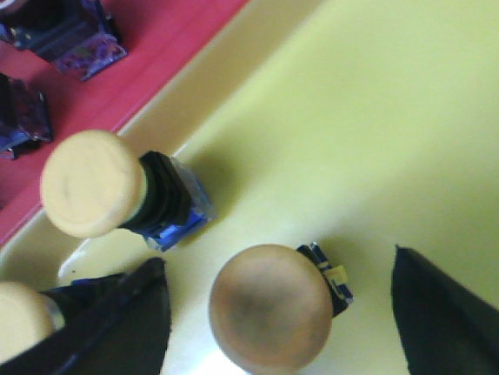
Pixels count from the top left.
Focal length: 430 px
closest between the red tray at pixel x=169, y=14 and the round yellow dome-capped button at pixel x=93, y=183: the round yellow dome-capped button
line length the red tray at pixel x=169, y=14 to the yellow tray at pixel x=369, y=111: 5.0 in
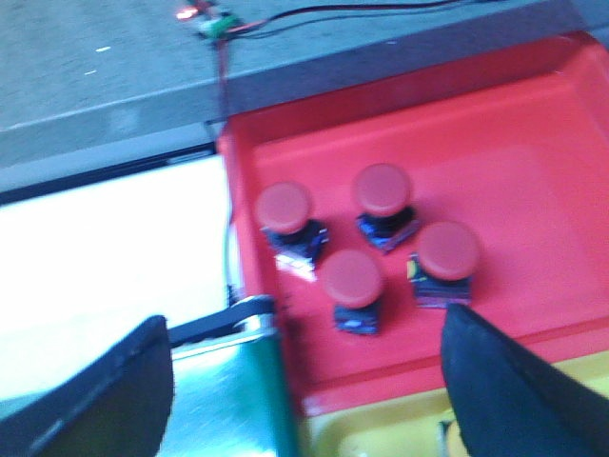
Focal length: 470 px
closest between the red tray at pixel x=498, y=133 and the red button at pixel x=352, y=278: the red button
line length the yellow tray at pixel x=396, y=427 to the red button at pixel x=352, y=278: 4.3 in
